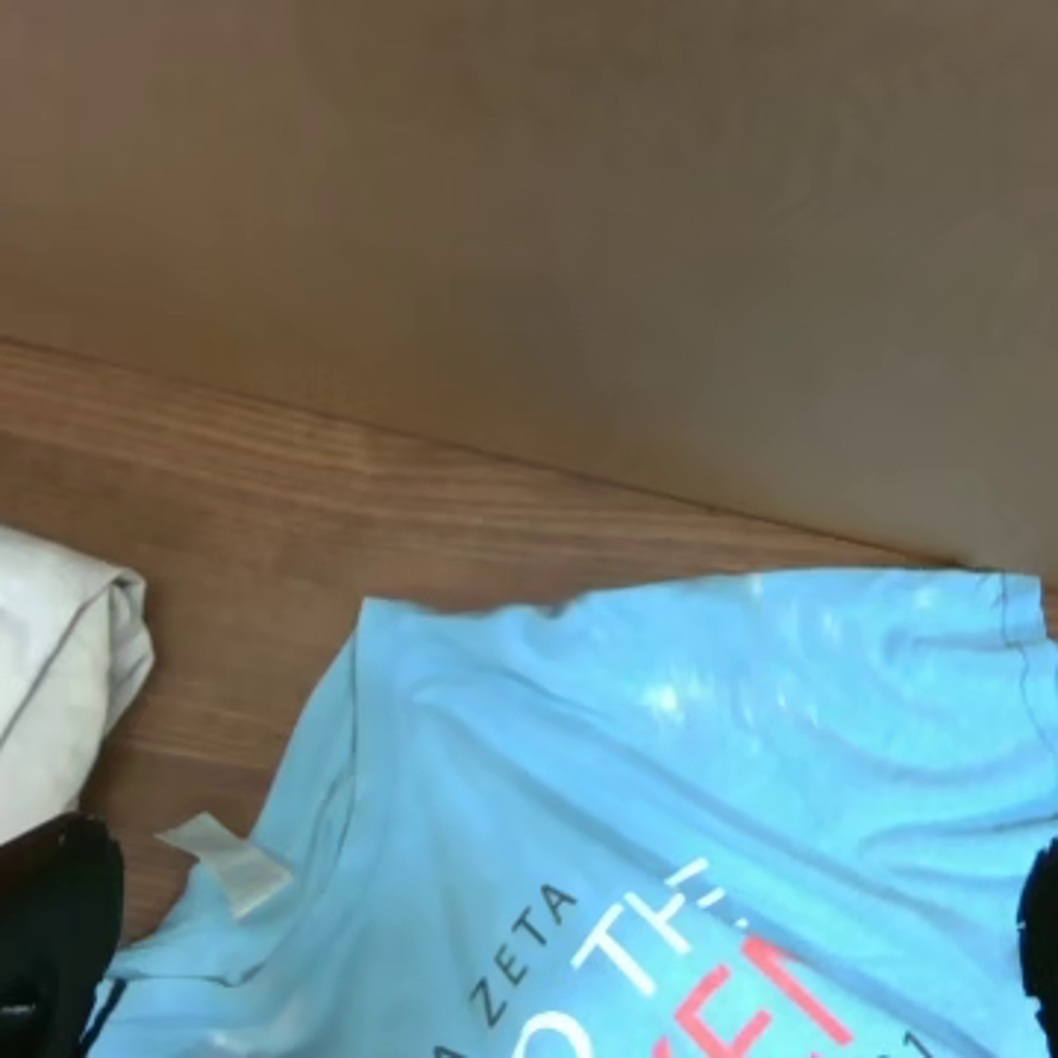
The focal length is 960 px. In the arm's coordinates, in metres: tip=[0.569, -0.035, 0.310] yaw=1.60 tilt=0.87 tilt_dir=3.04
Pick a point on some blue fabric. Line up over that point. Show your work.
Blue fabric: pixel (665, 812)
Spot straight below the gripper: (452, 916)
Error right in the picture ≈ 0.087 m
Error up in the picture ≈ 0.042 m
Picture right, in the arm's axes = (cos(yaw), sin(yaw)) = (cos(1.60), sin(1.60)) = (-0.029, 1.000)
Picture up, in the arm's axes = (-sin(yaw), cos(yaw)) = (-1.000, -0.029)
Move = error right × picture right + error up × picture up = 0.087 × (-0.029, 1.000) + 0.042 × (-1.000, -0.029) = (-0.045, 0.086) m
Target = tip + move = (0.569, -0.035) + (-0.045, 0.086) = (0.524, 0.051) m
Distance to move = √((-0.045)² + 0.086²) = 0.097 m
Lined up already (within 0.02 m)? 0.097 ≥ 0.02, so no
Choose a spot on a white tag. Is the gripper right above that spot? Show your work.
White tag: pixel (245, 871)
Spot straight below the gripper: (452, 916)
Error right in the picture ≈ -0.082 m
Error up in the picture ≈ 0.015 m
Picture right, in the arm's axes = (cos(yaw), sin(yaw)) = (cos(1.60), sin(1.60)) = (-0.029, 1.000)
Picture up, in the arm's axes = (-sin(yaw), cos(yaw)) = (-1.000, -0.029)
Move = error right × picture right + error up × picture up = -0.082 × (-0.029, 1.000) + 0.015 × (-1.000, -0.029) = (-0.013, -0.082) m
Target = tip + move = (0.569, -0.035) + (-0.013, -0.082) = (0.556, -0.117) m
Distance to move = √((-0.013)² + (-0.082)²) = 0.083 m
Lined up (within 0.02 m)? 0.083 ≥ 0.02, so no
